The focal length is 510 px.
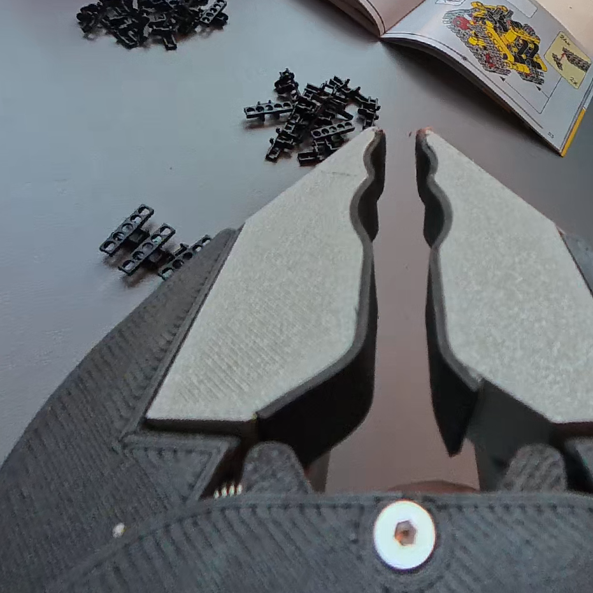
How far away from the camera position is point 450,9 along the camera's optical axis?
25.6 centimetres

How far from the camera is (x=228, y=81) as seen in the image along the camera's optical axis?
8.97 inches

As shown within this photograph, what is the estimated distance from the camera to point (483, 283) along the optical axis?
8.2 cm

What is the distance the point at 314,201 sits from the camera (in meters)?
0.10

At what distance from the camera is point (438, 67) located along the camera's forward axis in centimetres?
25.3

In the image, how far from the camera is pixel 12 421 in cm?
16.9

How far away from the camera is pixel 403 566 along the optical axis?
0.06m

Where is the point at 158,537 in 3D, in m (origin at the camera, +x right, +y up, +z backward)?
(-0.012, -0.021, -0.060)

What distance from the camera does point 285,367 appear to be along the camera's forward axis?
76 mm

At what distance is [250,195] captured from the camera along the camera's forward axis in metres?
0.21
